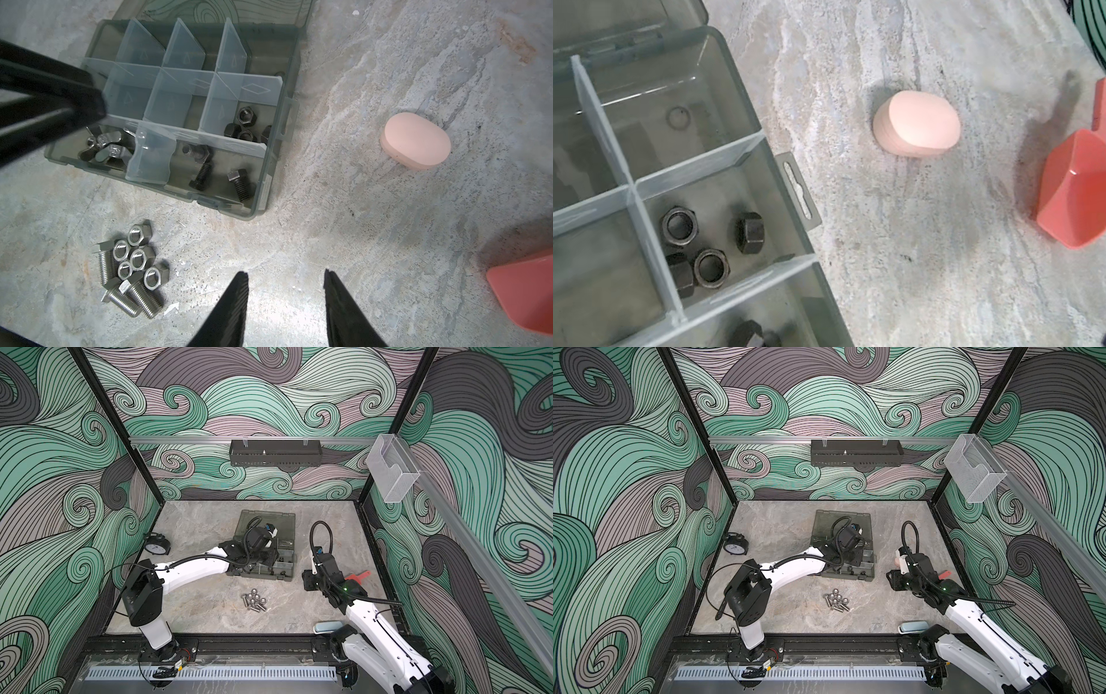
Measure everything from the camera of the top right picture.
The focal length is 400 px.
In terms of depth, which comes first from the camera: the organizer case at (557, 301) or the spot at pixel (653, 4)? The organizer case at (557, 301).
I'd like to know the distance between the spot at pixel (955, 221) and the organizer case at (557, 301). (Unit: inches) 10.7 in.
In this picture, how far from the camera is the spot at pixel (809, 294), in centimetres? 22.5 cm.
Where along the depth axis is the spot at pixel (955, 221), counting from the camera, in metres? 0.329 m.
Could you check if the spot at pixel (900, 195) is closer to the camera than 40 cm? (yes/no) Yes.
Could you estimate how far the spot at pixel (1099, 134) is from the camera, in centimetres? 37.5 cm.
